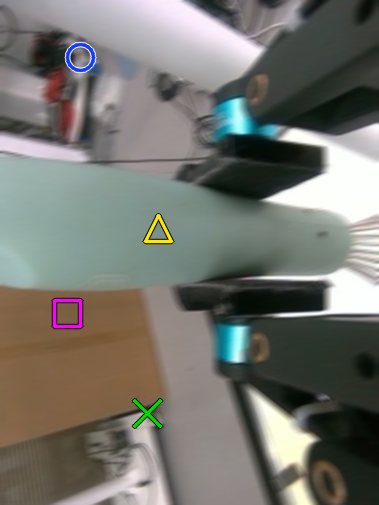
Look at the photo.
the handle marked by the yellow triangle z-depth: 7.7 centimetres.
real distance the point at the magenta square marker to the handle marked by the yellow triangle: 171.5 centimetres.
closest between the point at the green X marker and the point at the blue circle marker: The point at the green X marker.
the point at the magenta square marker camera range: 165.7 centimetres.
